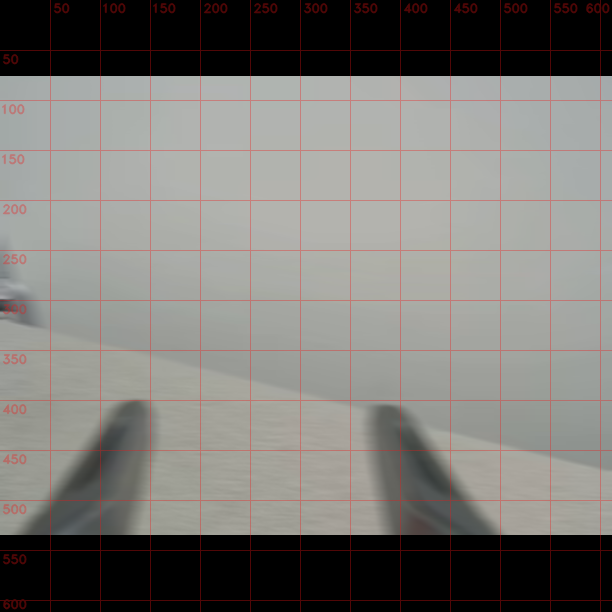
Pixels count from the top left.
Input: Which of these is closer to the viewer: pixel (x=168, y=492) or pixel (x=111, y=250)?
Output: pixel (x=168, y=492)
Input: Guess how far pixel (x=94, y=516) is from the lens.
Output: 7.1 centimetres
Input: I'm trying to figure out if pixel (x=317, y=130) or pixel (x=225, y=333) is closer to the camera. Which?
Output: pixel (x=317, y=130)
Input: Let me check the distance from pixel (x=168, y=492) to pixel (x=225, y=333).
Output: 39.3 centimetres
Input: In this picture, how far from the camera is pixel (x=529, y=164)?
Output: 50.5 centimetres
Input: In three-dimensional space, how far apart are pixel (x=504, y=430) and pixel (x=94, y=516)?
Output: 63.2 centimetres
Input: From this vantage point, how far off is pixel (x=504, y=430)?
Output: 64.0 centimetres
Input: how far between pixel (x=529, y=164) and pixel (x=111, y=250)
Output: 50.4 centimetres
